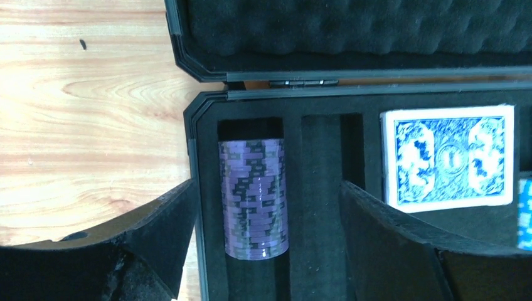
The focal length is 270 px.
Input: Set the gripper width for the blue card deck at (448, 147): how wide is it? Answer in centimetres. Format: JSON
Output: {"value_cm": 6.5}
